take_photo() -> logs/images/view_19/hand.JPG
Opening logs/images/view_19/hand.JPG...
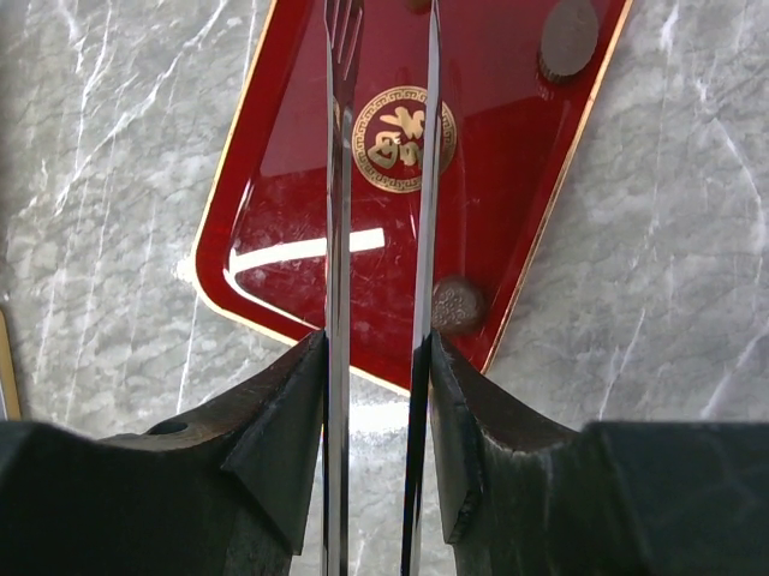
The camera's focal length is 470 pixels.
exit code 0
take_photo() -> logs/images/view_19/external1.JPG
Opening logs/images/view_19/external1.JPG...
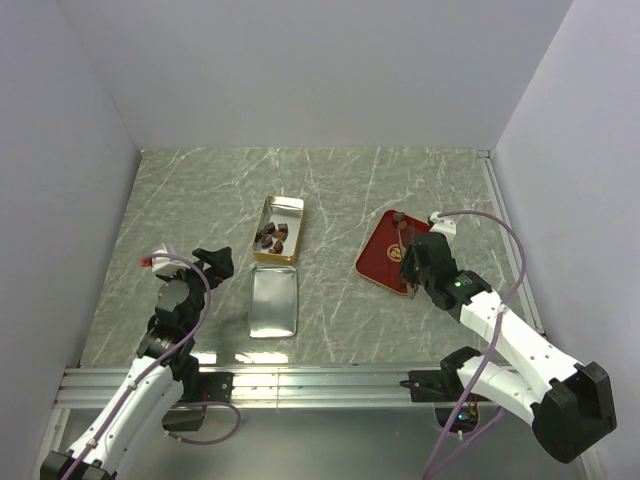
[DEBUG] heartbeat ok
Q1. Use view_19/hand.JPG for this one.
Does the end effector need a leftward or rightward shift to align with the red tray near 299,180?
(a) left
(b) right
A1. (a)

